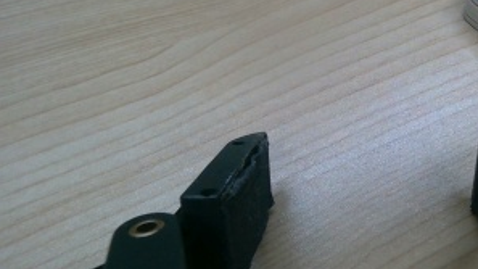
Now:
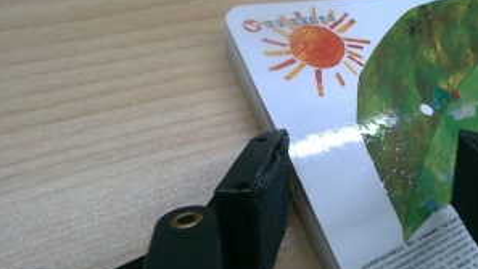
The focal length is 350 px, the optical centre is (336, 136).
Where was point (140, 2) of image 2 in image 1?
out of view
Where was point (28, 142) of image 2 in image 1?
[345, 110]
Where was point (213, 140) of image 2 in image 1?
out of view
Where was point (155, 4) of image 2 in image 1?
out of view
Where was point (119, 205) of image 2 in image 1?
[433, 154]
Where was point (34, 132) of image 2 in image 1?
[345, 102]
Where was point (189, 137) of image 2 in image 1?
[464, 92]
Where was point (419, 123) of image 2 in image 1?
out of view
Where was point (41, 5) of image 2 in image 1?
[304, 2]
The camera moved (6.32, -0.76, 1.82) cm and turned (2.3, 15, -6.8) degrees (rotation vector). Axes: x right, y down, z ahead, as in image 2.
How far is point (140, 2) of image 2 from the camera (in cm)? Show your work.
Same point in image 1: out of view, so can't triangulate
Depth ≈ 14.3 cm
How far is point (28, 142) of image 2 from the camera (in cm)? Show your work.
Same point in image 1: (345, 110)
Lens distortion: small
Without the rotation = (345, 110) rotated by (-2.3, -15, 6.8) degrees = (254, 119)
Parallax in x = 254 - 28 = 226 px
Pixels from centre = 254 - 336 = -82 px
Depth = (focal length * move right - pixels from centre * move ahead) / parallax = (350 * 6.32 - (-82) * 1.82) / 226 = (2212 - (-149.24)) / 226 = 2361.24 / 226 = 10.4 cm
